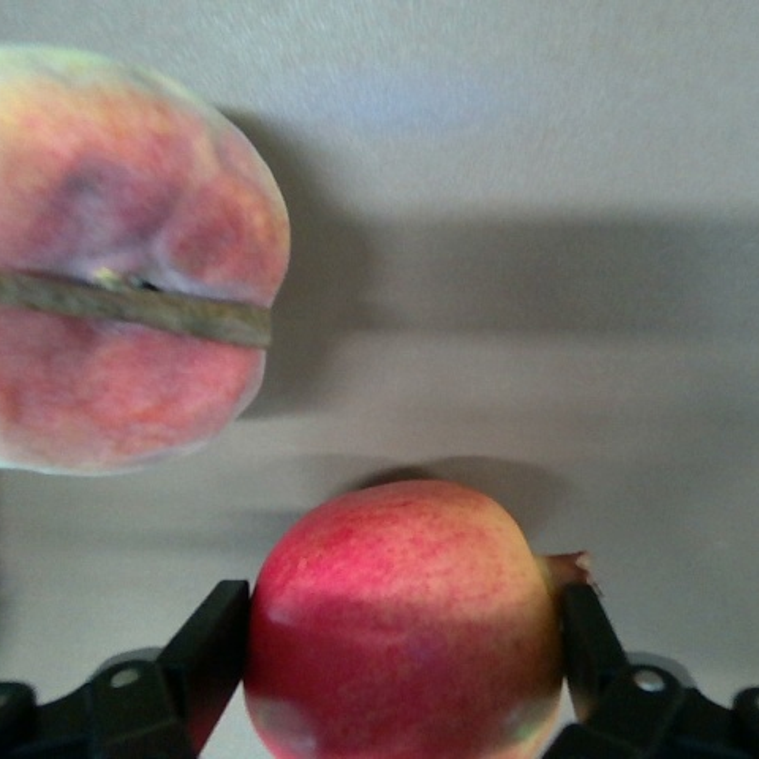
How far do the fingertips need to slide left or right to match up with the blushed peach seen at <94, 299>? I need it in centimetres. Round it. left: 5 centimetres
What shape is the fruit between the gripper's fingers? Roughly round
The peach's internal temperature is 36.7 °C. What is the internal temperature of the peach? The peach's internal temperature is 36.7 °C.
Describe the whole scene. A black gripper has its two fingers on either side of a red and yellow pomegranate. A peach with a brown stem across it sits at the upper left, partly cut off by the edge of the photo. Both fruits are on a plain grey surface with soft shadows.
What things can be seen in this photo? There is a peach with a brown stem, a pomegranate, and two black gripper fingers on a grey surface.
